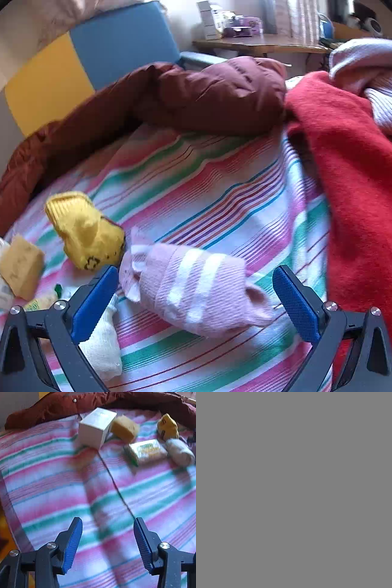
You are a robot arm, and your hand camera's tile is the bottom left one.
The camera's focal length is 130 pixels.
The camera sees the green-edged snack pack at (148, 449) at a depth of 25.7 cm.
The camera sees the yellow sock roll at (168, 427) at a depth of 28.3 cm.
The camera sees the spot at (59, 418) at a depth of 32.2 cm.
